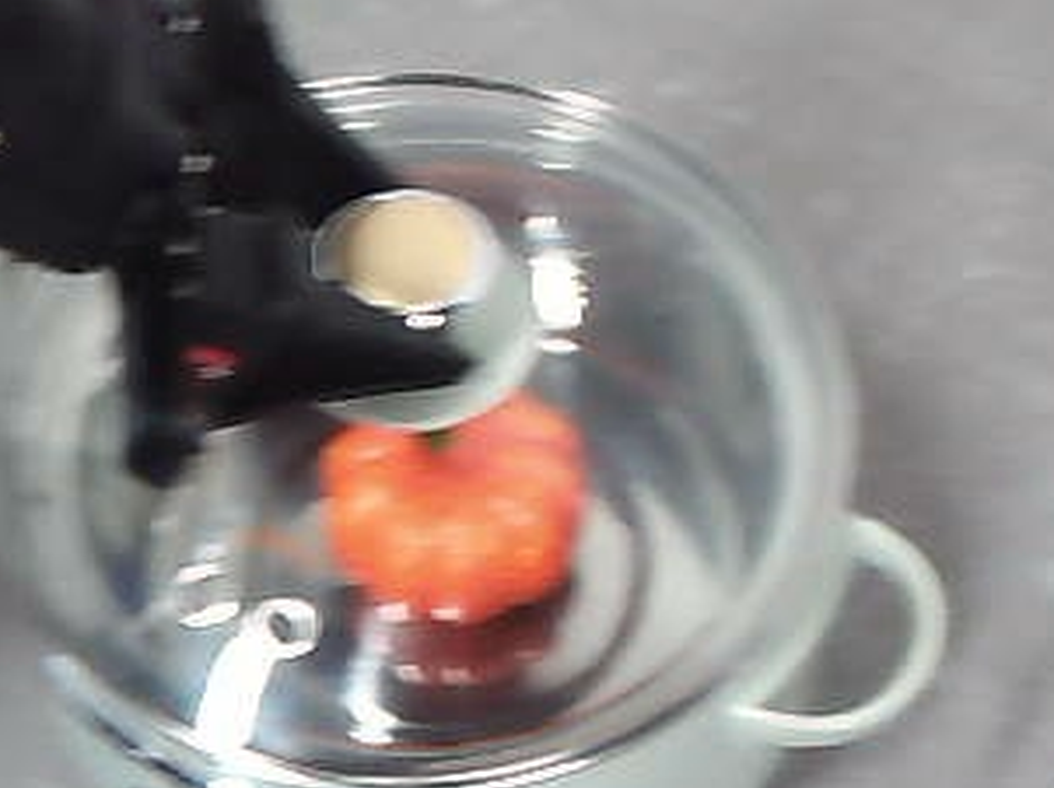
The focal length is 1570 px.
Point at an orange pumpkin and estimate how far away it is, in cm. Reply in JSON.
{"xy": [453, 523], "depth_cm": 45.6}
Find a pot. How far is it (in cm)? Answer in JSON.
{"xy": [334, 768], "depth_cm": 38.5}
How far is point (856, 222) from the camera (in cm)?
64.9
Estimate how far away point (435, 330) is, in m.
0.394
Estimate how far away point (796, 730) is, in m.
0.403
